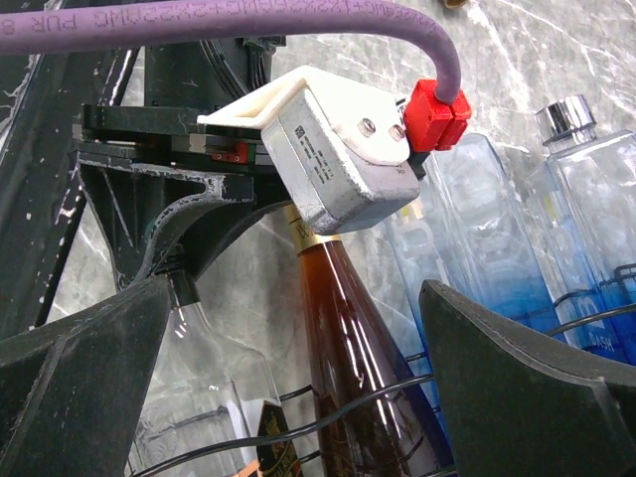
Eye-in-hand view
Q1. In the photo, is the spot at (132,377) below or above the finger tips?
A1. below

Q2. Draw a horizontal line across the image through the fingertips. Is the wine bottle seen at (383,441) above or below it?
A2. below

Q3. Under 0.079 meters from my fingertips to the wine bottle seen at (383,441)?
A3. no

